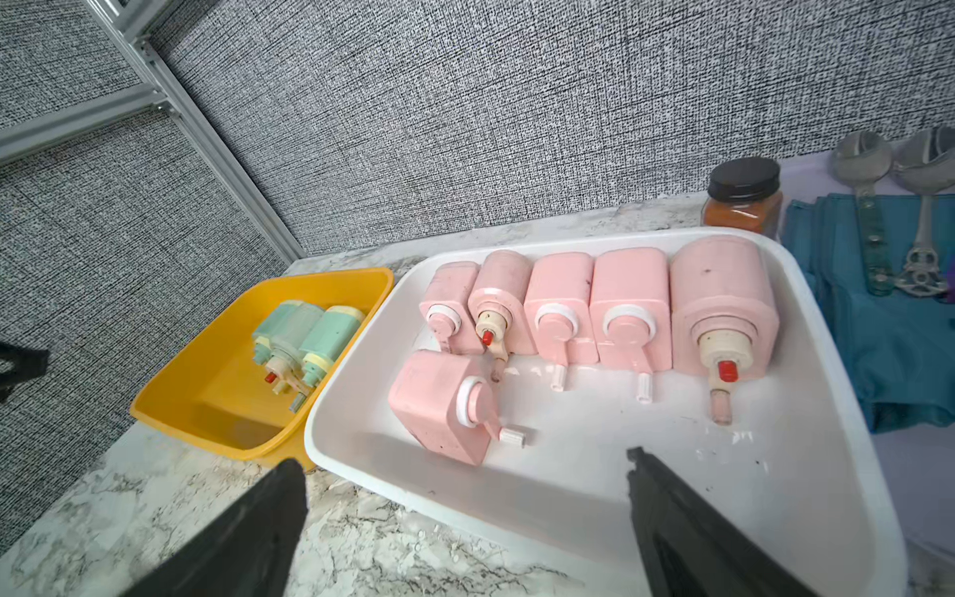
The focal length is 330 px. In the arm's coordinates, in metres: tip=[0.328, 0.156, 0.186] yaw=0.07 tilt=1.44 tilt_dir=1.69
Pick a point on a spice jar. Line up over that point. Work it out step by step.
Spice jar: at (744, 202)
Where the gripper would land: below the picture
Gap right in the picture ~ 0.197 m
Gap up in the picture ~ 0.197 m
Picture right, in the arm's axes = (cos(yaw), sin(yaw)) = (cos(0.07), sin(0.07)) = (0.998, 0.070)
Picture up, in the arm's axes = (-sin(yaw), cos(yaw)) = (-0.070, 0.998)
Move = gap right * picture right + gap up * picture up = 0.197 * (0.998, 0.070) + 0.197 * (-0.070, 0.998) = (0.183, 0.210) m
Target = tip + move = (0.328, 0.156) + (0.183, 0.210) = (0.511, 0.366) m
Length of the move = sqrt(0.183**2 + 0.210**2) = 0.279 m
Lined up before the move (within 0.02 m)? 0.279 >= 0.02, so no
